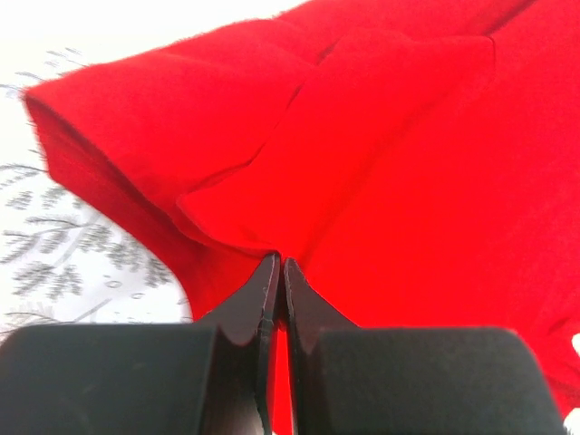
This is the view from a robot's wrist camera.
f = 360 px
Estimate, in the real 3D scene, the distance from point <515, 224> to point <60, 38>.
31.2 centimetres

What's the spatial distance between point <293, 60> and point <292, 169>?
6.1 centimetres

Point <293, 60> and point <436, 139>: which one is nearer to the camera?
Point <293, 60>

Does point <269, 105> or point <515, 224> sit farther from the camera?
Point <515, 224>

Which is nearer to the camera, would you say: point <245, 384> or point <60, 38>?
Point <245, 384>

How far is point <292, 169> from me, looking through this camera?
20.9 centimetres

What's the distance between point <436, 139> and point <269, 105>?
11.4 centimetres

